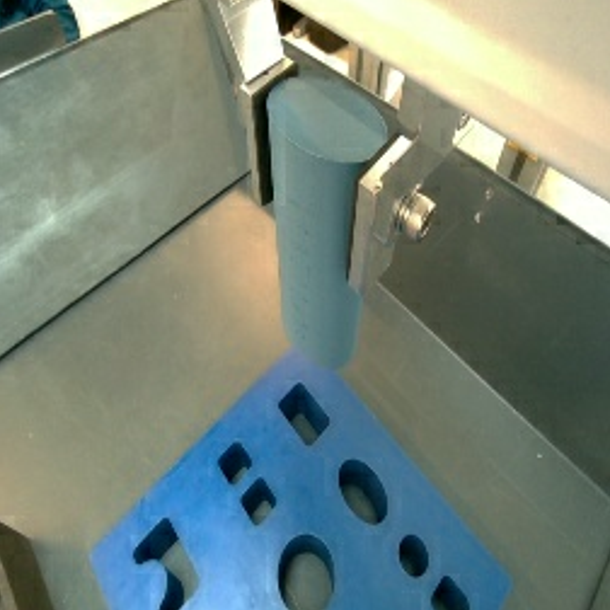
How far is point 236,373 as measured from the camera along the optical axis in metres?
0.416

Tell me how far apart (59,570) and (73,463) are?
0.072m

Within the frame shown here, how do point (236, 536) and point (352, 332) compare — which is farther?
point (236, 536)

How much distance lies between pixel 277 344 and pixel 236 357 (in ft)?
0.156

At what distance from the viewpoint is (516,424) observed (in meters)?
0.390

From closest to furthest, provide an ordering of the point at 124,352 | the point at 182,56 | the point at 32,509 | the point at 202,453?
the point at 202,453, the point at 32,509, the point at 124,352, the point at 182,56

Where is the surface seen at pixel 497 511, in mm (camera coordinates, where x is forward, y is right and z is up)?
(351, 178, -144)

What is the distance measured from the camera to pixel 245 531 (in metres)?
0.296

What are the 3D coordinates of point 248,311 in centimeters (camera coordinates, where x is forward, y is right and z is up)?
(45.7, -6.9, -0.6)

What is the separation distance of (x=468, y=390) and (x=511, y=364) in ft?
0.161

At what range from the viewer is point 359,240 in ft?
0.400

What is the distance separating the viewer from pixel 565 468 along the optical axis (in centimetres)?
37.0

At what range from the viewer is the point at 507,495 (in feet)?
1.175

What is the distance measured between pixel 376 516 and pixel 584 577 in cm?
17.9

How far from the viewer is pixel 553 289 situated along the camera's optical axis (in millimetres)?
320

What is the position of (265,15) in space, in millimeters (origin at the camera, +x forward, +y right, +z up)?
(124, -13, 72)

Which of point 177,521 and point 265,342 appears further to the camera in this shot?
point 265,342

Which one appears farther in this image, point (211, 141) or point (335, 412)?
point (211, 141)

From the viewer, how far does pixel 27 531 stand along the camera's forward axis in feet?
1.114

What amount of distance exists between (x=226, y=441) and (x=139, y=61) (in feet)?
1.257

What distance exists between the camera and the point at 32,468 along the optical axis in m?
0.366

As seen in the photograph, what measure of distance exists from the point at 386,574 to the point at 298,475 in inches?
3.39

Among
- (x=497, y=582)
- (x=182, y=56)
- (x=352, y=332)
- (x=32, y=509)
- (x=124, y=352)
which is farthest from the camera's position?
(x=182, y=56)
